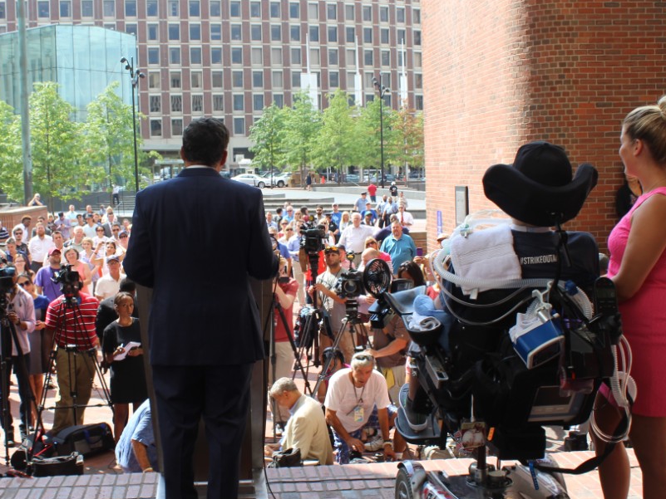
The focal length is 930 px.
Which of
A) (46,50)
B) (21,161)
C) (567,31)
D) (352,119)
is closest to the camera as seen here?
(567,31)

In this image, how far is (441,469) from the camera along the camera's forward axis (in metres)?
5.35

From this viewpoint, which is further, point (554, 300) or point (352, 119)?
point (352, 119)

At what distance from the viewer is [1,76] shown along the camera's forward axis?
2244 inches

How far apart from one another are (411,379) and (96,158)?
4450 centimetres

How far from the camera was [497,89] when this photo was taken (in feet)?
42.4

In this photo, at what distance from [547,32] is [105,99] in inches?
1695

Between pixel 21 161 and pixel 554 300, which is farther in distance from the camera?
pixel 21 161

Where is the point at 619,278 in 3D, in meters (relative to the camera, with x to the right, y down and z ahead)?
(1.08, 0.11, 3.62)

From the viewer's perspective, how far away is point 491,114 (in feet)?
43.4

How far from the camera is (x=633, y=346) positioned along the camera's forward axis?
145 inches

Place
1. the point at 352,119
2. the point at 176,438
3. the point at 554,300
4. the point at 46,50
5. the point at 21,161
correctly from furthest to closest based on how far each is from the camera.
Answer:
the point at 352,119
the point at 46,50
the point at 21,161
the point at 176,438
the point at 554,300

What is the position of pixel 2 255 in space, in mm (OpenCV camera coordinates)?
(-5253, 97, 14444)

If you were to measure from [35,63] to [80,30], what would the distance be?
11.6ft

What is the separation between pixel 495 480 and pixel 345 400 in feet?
14.9

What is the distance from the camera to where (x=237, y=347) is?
12.6ft

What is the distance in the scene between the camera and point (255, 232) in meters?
3.88

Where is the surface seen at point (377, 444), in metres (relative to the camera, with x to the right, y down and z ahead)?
(0.39, 1.72, 8.31)

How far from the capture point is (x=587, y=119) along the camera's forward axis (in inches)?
473

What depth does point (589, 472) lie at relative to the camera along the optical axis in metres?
5.34

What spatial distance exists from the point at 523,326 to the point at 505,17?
9.89 metres

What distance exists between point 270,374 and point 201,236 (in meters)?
7.14

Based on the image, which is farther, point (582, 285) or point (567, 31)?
point (567, 31)
